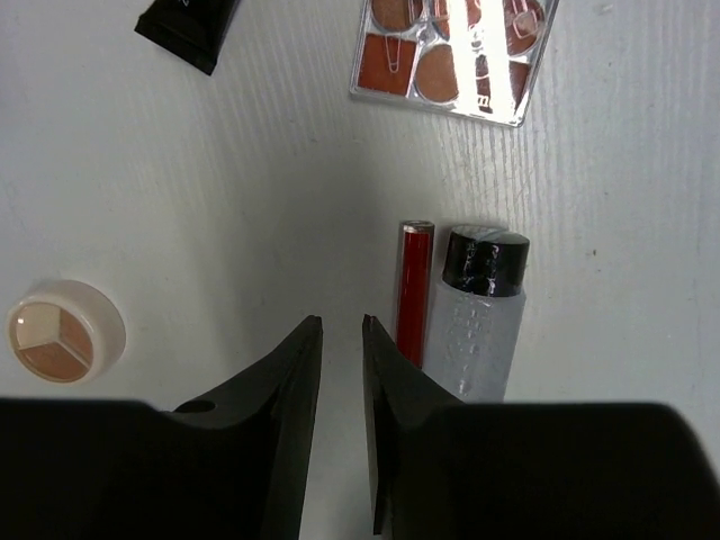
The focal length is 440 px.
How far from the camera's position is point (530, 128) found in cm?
16.8

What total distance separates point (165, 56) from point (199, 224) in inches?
2.66

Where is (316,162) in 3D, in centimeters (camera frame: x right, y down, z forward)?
(-1.8, -4.7, 18.0)

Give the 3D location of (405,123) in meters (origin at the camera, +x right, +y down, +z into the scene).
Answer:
(0.018, -0.060, 0.172)

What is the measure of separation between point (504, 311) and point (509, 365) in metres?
0.025

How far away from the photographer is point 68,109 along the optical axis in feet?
0.601

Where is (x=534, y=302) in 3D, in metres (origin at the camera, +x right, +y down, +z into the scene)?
(0.075, 0.011, 0.190)

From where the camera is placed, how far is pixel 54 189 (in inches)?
7.68

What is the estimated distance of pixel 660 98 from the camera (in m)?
0.160

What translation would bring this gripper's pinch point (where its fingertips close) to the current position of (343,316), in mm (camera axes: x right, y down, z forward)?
(-1, 2, 51)

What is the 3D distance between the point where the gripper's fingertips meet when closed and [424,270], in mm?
50

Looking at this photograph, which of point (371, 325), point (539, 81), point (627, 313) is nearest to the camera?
point (371, 325)

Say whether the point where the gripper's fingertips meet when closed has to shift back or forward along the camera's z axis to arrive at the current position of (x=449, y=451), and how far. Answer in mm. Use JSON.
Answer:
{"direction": "back", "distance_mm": 113}

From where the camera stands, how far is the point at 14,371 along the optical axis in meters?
0.229

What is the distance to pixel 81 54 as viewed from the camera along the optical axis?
6.91 inches

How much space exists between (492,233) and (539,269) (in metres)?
0.033

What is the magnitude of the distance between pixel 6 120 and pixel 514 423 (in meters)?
0.238

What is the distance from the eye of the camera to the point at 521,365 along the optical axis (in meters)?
0.200

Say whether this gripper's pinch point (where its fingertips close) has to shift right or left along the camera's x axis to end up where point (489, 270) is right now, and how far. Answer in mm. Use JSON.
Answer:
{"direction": "right", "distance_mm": 52}

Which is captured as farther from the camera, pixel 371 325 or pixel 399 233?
pixel 399 233

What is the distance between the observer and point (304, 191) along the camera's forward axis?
0.184 metres

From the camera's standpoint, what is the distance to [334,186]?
182 mm

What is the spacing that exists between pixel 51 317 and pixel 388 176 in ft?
0.541

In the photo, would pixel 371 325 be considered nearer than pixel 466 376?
Yes

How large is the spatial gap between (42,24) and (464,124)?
0.172m

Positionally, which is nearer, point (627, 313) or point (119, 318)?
point (627, 313)

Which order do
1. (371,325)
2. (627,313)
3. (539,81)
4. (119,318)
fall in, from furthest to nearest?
(119,318) > (627,313) > (539,81) > (371,325)
